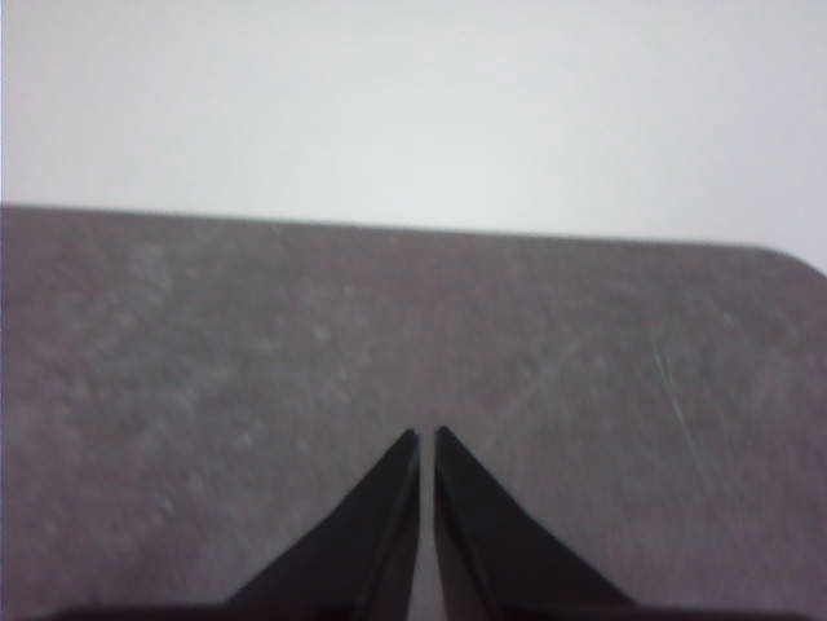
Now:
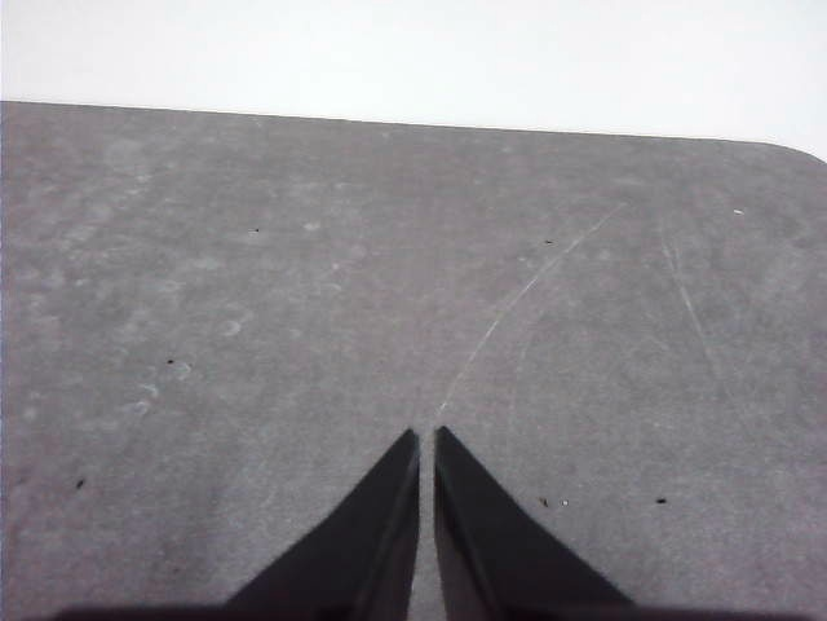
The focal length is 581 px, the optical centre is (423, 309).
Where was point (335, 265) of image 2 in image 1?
[343, 373]
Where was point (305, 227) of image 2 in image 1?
[316, 334]
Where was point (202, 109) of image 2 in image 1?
[223, 214]
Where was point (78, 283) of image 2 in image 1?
[101, 393]
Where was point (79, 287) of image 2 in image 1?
[102, 397]
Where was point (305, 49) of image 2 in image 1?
[320, 163]
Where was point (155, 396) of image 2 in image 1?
[168, 509]
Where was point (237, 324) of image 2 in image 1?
[248, 434]
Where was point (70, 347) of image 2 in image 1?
[92, 458]
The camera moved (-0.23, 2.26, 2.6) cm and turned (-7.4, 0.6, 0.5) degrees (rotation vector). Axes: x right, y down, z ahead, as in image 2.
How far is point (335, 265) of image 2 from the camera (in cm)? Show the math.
In image 1: (343, 373)
Lens distortion: small
With the camera's turn undone = (343, 373) rotated by (7.4, -0.6, -0.5) degrees = (338, 298)
Parallax in y = 298 - 265 = 33 px
Pixels from centre = 298 - 309 = -11 px
Depth = (focal length · move down - pixels from centre · move ahead) / parallax = (581 · 2.26 - (-11) · 2.6) / 33 = (1313.06 - (-28.6)) / 33 = 1341.66 / 33 = 40.7 cm
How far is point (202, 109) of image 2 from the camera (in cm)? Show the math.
In image 1: (223, 214)
Lens distortion: small
With the camera's turn undone = (223, 214) rotated by (7.4, -0.6, -0.5) degrees = (209, 136)
Parallax in y = 136 - 109 = 27 px
Pixels from centre = 136 - 309 = -173 px
Depth = (focal length · move down - pixels from centre · move ahead) / parallax = (581 · 2.26 - (-173) · 2.6) / 27 = (1313.06 - (-449.8)) / 27 = 1762.86 / 27 = 65.3 cm
